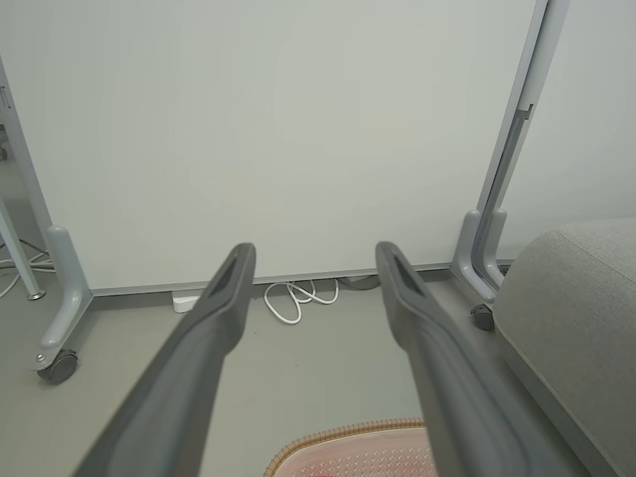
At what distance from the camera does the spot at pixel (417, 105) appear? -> Approximately 25.8 inches.
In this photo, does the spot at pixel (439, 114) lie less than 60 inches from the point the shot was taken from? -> Yes.
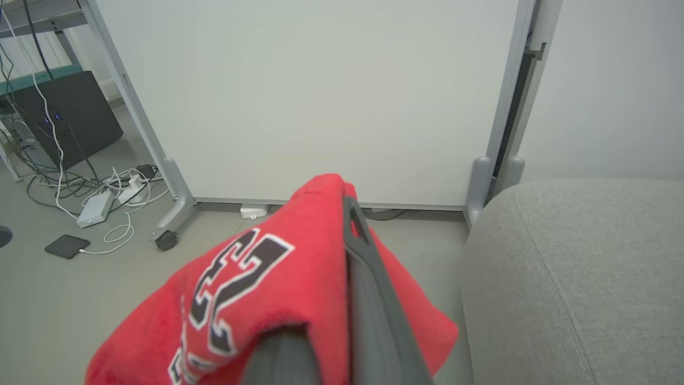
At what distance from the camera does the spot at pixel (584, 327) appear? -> Approximately 8.5 inches.
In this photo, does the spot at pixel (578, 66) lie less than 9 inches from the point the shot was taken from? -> No.
